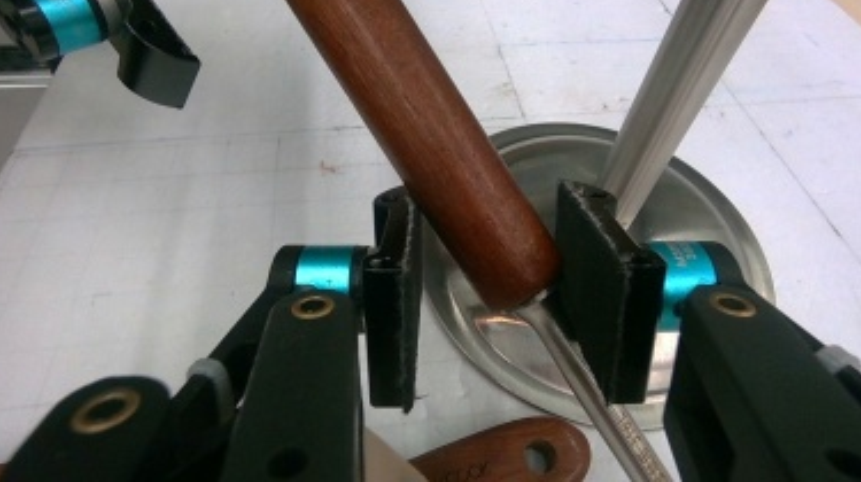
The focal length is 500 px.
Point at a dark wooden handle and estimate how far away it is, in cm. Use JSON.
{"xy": [412, 104], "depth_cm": 8.6}
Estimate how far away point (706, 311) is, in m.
0.064
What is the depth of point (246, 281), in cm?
19.5
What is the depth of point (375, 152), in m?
0.242
